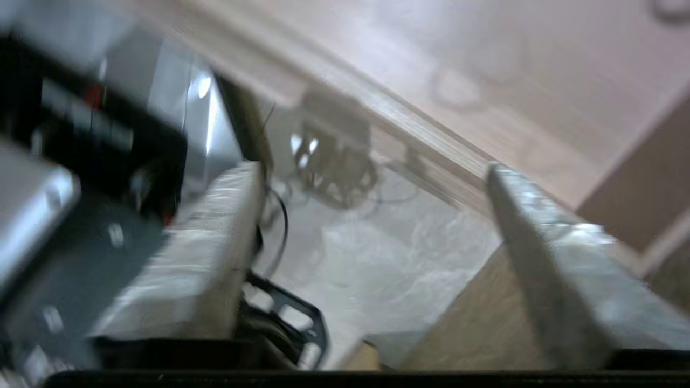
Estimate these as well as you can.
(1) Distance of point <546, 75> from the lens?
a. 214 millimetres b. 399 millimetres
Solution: b
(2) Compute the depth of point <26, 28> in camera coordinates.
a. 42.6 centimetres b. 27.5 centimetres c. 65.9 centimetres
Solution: a
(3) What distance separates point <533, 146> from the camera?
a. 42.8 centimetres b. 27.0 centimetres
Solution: a
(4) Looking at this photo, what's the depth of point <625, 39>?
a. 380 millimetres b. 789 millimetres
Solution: a
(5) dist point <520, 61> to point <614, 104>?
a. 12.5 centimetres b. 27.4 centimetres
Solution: a
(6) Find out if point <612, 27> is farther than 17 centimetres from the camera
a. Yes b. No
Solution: a
